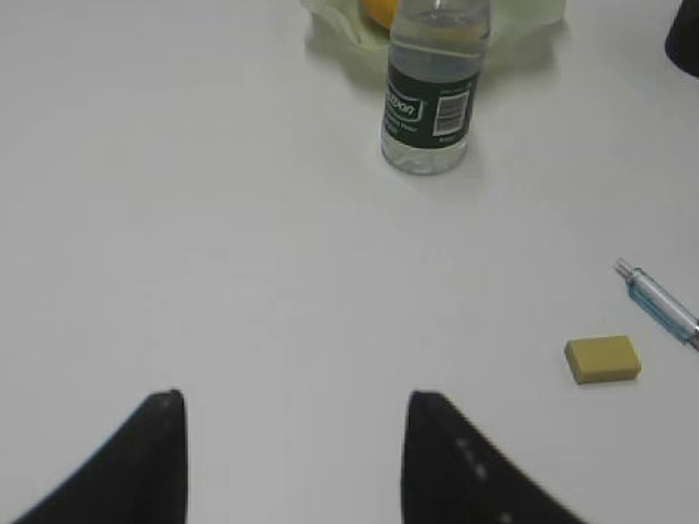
Input: The bottle is the goal: which vertical direction on screen gets the yellow eraser there?
Output: up
Input: Horizontally in the image, is the bottle on the left or the right of the yellow eraser?
Output: left
Input: Quick check: if the gripper pushes 20in straight ahead, do the fingertips go beyond the bottle?
Output: yes
